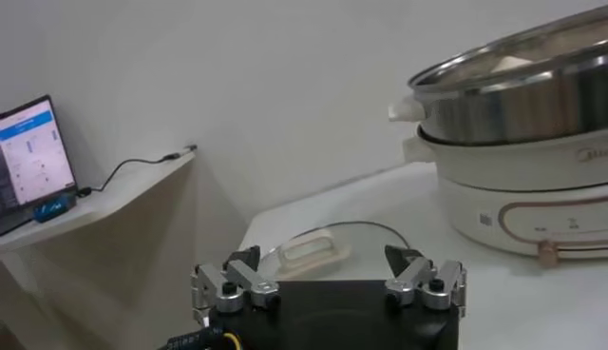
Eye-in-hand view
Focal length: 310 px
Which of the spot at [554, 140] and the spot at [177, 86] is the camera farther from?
The spot at [177, 86] is farther.
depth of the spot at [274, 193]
It's roughly 80.0 cm from the lens.
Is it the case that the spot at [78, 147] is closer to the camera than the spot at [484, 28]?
No
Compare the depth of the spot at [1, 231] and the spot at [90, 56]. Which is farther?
The spot at [90, 56] is deeper.
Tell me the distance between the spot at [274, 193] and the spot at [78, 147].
roughly 51.0 cm
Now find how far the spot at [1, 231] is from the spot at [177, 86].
About 44.2 cm.
